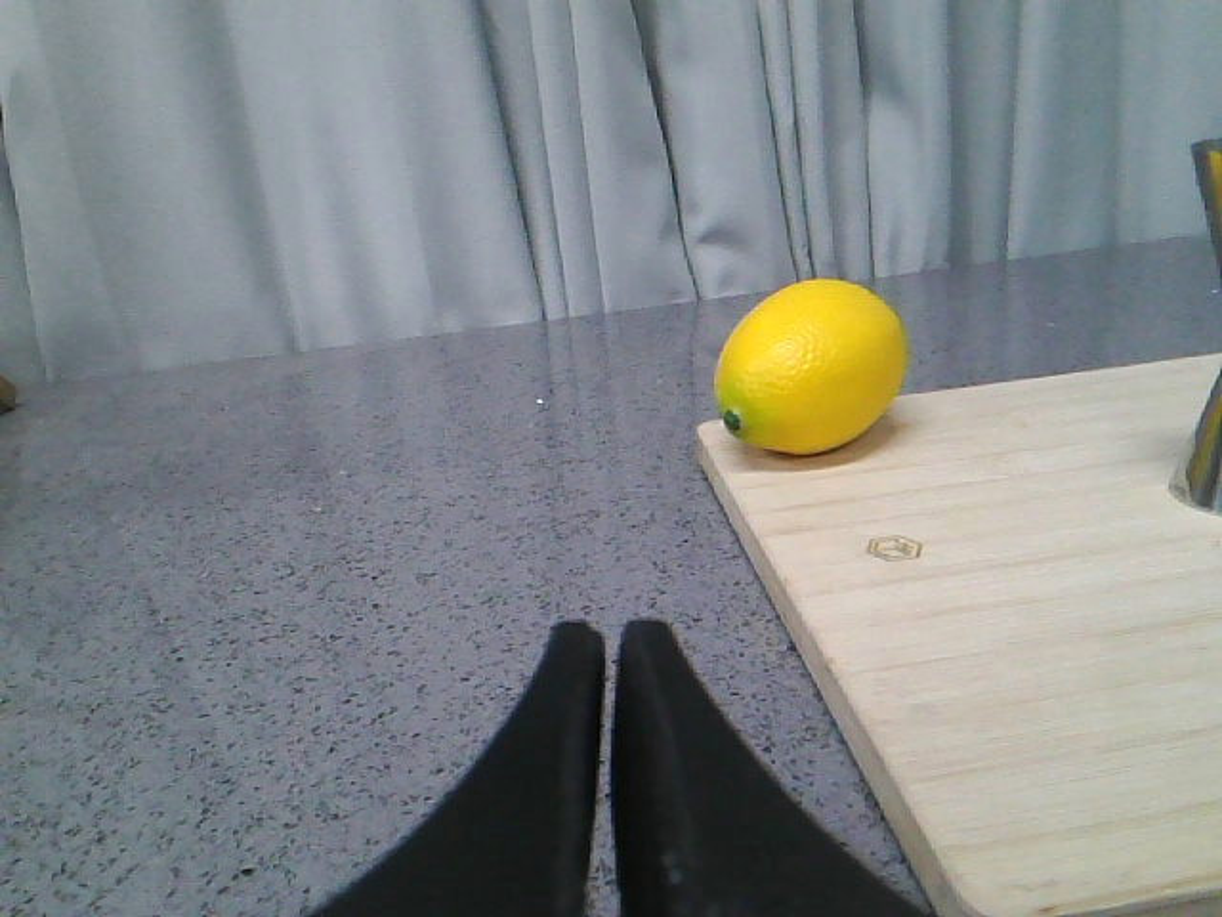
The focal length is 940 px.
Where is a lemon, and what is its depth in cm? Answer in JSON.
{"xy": [812, 363], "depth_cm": 35.0}
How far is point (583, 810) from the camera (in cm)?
7.5
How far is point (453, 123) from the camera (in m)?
0.678
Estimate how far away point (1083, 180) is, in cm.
76.2
